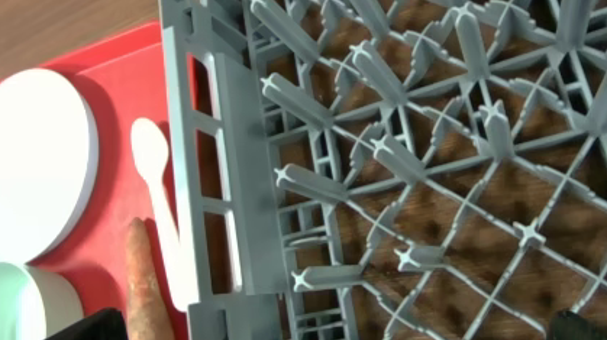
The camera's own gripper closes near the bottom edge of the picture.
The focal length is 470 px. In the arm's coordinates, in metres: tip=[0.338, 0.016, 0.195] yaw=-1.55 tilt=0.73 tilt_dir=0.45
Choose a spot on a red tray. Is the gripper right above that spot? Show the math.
Red tray: pixel (113, 70)
Spot straight below the gripper: (456, 292)
Error right in the picture ≈ -0.291 m
Error up in the picture ≈ 0.186 m
Picture right, in the arm's axes = (cos(yaw), sin(yaw)) = (cos(-1.55), sin(-1.55)) = (0.021, -1.000)
Picture up, in the arm's axes = (-sin(yaw), cos(yaw)) = (1.000, 0.021)
Move = error right * picture right + error up * picture up = -0.291 * (0.021, -1.000) + 0.186 * (1.000, 0.021) = (0.180, 0.295) m
New position = tip + move = (0.338, 0.016) + (0.180, 0.295) = (0.518, 0.311) m
Length of the move = sqrt(0.180^2 + 0.295^2) = 0.346 m
Lined up (within 0.02 m)? 0.346 >= 0.02, so no
